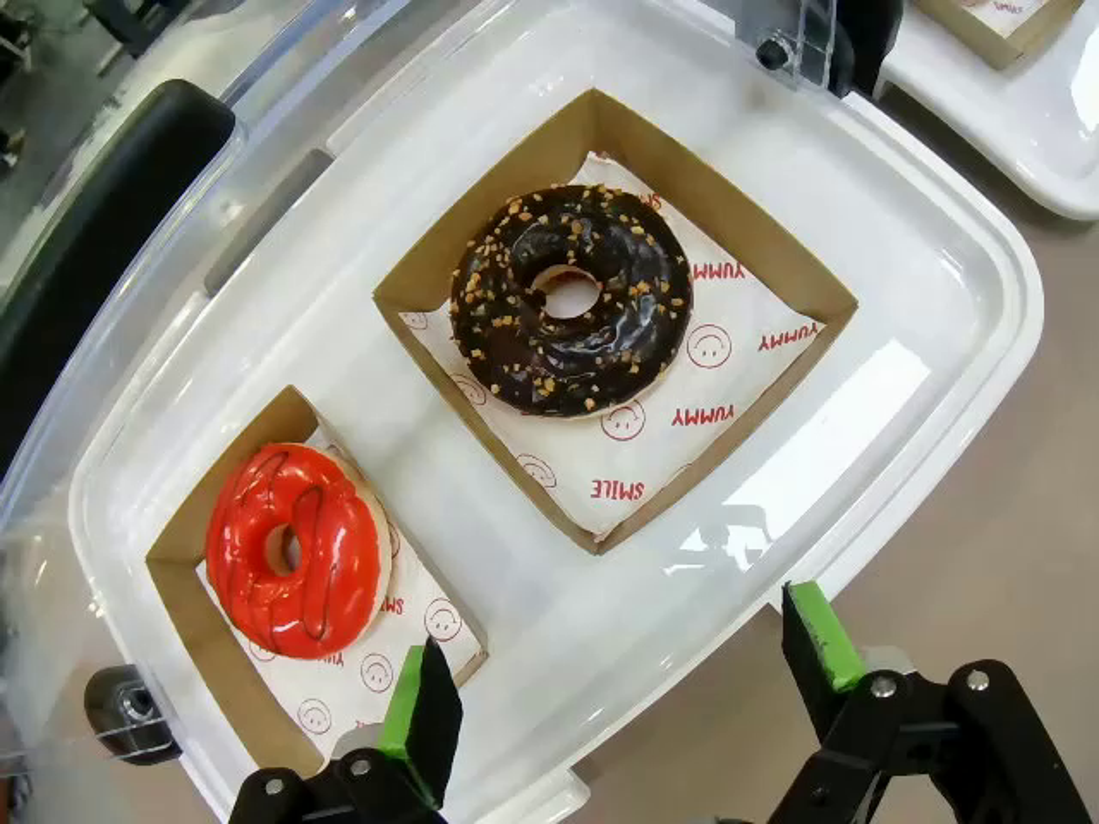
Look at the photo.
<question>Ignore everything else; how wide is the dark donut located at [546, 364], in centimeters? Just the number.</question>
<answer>8.9</answer>
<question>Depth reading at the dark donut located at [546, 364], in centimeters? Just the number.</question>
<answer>22.0</answer>
